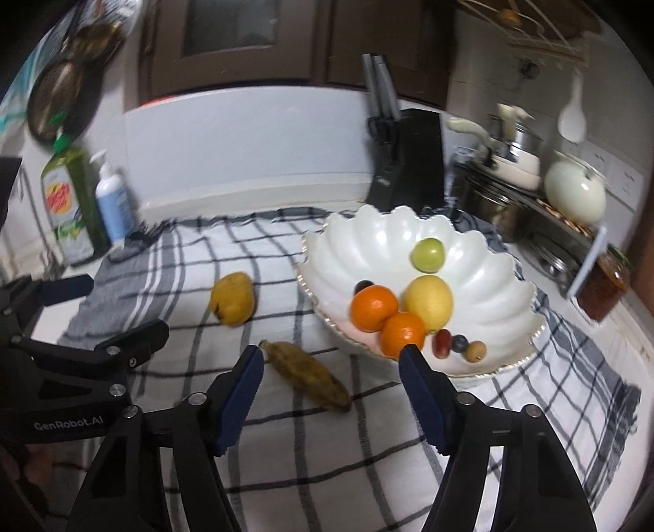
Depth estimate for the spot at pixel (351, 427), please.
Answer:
~18.2 cm
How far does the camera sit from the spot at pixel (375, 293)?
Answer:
~23.4 cm
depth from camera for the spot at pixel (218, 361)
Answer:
~21.8 cm
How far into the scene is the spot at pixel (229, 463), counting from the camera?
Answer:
~14.5 cm
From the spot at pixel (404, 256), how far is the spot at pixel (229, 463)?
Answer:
~33.6 cm
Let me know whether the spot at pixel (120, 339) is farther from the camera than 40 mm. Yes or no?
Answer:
Yes
